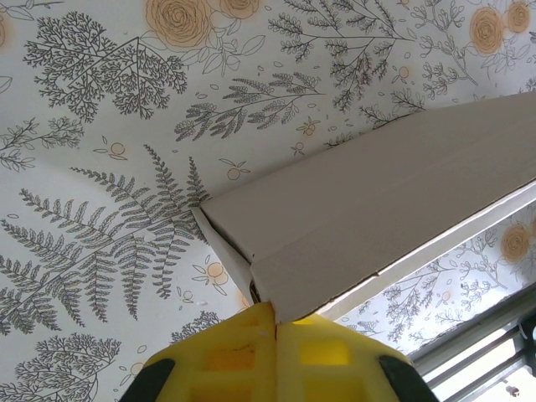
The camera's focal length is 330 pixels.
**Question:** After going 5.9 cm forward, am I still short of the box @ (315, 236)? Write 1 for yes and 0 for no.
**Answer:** 0

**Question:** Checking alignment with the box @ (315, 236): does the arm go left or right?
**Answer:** Right.

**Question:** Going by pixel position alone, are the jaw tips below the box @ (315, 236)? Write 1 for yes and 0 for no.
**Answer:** 1.

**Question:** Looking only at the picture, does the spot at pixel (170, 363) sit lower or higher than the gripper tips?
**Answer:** Lower.

